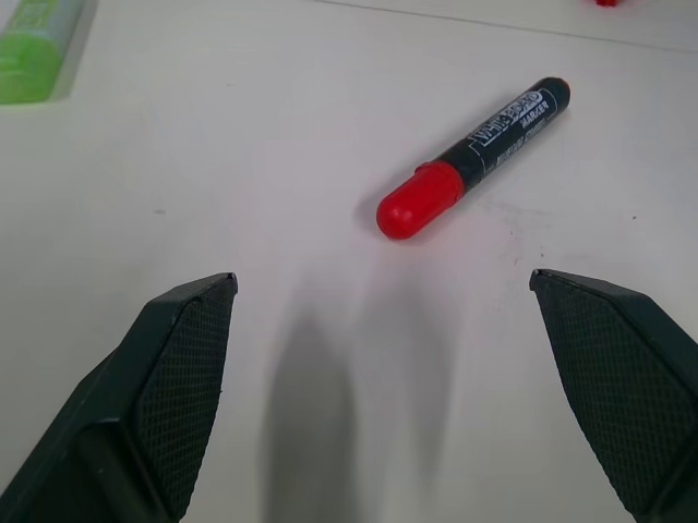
Q: Could you tell me the width of the marker seen at [440, 182]?
A: Looks like 0.017 m.
Q: Depth reading at the marker seen at [440, 182]?
A: Looks like 0.161 m.
